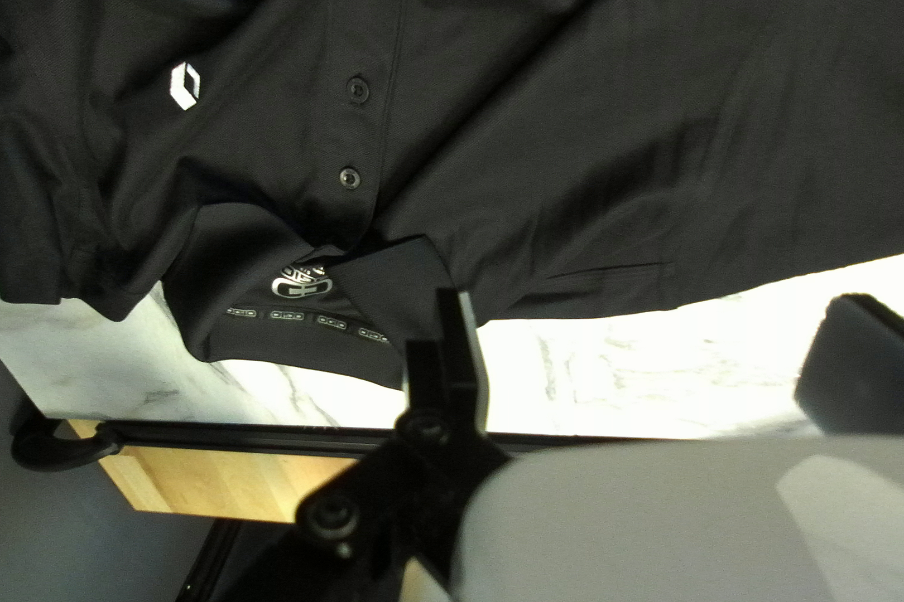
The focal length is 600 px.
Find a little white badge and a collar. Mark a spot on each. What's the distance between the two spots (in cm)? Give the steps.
Little white badge: at (185, 86), depth ≈ 29.3 cm
Collar: at (225, 268), depth ≈ 36.4 cm
Difference in the image plane ≈ 8.4 cm
Depth difference = 36.4 - 29.3 = 7.1 cm
Distance = √(difference in the image plane² + depth difference²) = √(8.4² + 7.1²) = 11.0 cm
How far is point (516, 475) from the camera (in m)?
0.075
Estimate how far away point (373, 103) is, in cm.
29.7
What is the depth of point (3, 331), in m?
0.484
